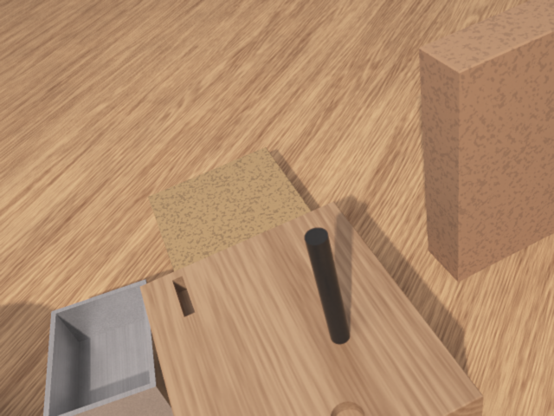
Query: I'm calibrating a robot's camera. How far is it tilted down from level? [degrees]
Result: 42 degrees.
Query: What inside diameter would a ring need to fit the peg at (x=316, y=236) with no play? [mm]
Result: 9mm.
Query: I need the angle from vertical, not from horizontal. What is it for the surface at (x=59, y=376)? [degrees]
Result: 0 degrees.
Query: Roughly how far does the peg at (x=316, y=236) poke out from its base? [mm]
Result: 66mm.
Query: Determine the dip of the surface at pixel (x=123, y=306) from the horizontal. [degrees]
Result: 90 degrees.
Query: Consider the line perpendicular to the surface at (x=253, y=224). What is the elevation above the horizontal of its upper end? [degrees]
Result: 90 degrees.
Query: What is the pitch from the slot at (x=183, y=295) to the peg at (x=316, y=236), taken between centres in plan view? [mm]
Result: 87mm.
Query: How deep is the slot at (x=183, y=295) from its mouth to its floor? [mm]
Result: 11mm.
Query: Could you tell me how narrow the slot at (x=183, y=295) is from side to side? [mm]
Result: 6mm.
